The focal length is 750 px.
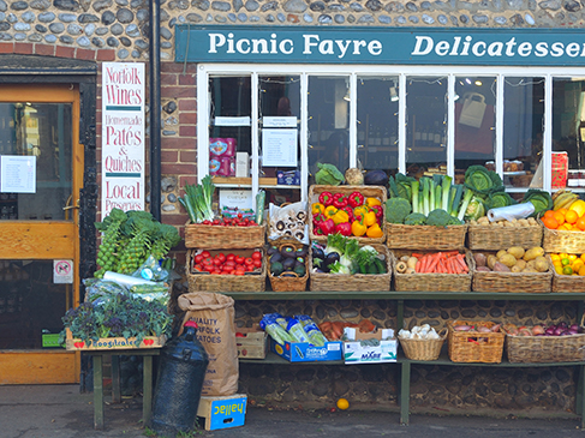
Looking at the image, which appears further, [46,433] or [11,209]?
[11,209]

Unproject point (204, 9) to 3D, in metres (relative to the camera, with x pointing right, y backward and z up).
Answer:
(-0.82, -6.98, 1.96)

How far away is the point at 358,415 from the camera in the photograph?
6.80m

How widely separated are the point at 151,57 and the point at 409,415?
13.1 ft

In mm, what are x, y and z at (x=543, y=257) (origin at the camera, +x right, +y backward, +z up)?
(2208, -6479, -338)

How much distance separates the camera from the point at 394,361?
6437 millimetres

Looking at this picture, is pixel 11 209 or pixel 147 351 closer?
pixel 147 351

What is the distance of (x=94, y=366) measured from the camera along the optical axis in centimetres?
603

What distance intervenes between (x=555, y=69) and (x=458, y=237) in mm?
1936

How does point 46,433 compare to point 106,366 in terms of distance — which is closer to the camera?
point 46,433

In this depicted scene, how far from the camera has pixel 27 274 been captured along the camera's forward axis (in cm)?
731

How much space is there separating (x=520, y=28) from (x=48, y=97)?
4.53 meters

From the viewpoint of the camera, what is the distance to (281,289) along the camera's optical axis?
6.50m

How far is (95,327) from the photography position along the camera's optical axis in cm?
588

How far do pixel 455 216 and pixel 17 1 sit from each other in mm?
4506

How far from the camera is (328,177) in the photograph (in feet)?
22.5

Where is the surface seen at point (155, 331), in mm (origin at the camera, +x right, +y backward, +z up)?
(-1086, -5957, -896)

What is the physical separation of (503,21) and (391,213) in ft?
7.05

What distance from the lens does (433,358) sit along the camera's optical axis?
6.44 m

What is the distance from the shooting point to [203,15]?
6.99m

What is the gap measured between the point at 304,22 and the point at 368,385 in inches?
137
